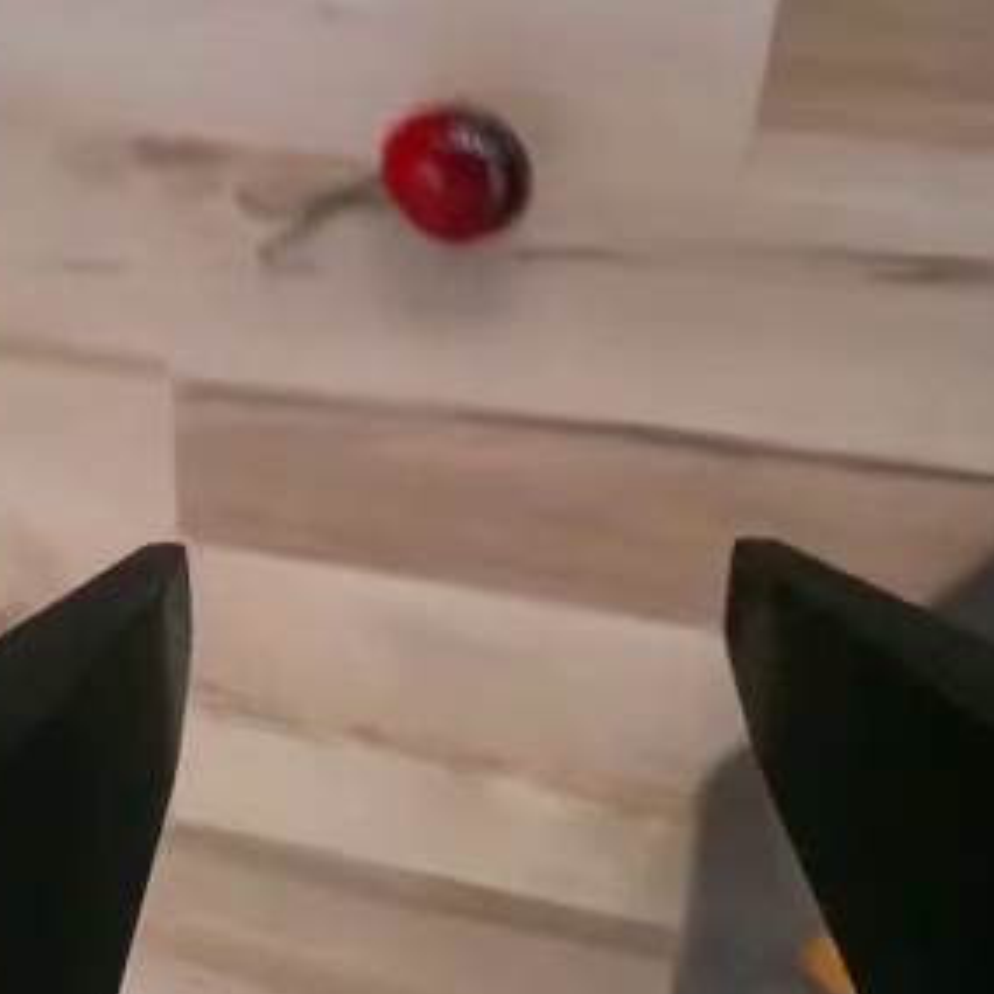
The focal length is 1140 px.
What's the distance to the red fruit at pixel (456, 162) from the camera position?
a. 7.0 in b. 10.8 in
a
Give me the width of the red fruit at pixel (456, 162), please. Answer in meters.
0.023 m
